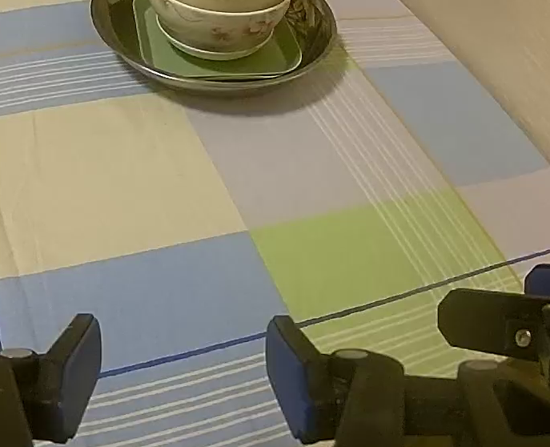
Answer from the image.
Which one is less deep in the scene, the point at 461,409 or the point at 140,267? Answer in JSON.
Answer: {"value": "point at 461,409"}
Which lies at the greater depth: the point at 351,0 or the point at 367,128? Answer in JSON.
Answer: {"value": "point at 351,0"}
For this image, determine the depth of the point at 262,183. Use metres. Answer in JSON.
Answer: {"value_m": 0.431}
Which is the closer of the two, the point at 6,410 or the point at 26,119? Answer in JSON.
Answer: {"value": "point at 6,410"}
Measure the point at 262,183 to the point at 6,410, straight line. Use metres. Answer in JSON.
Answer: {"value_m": 0.359}
